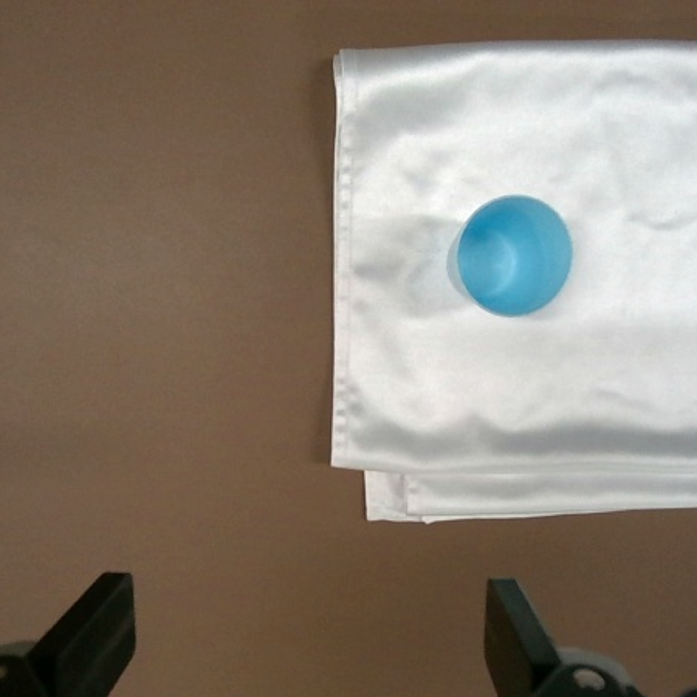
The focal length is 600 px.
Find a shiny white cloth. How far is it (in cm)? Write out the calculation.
Position in the image: (676, 380)
Edges: (585, 42), (585, 511)
Apparent size = 511 - 42 = 469 px
Actual size ≈ 35.8 cm
Distance from the camera = focal length × actual size / apparent size = 600 × 35.8 / 469 = 45.8 cm
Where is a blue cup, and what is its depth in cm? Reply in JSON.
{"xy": [515, 243], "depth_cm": 45.6}
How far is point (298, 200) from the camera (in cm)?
45.5
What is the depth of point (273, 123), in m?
0.45
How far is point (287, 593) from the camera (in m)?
0.49
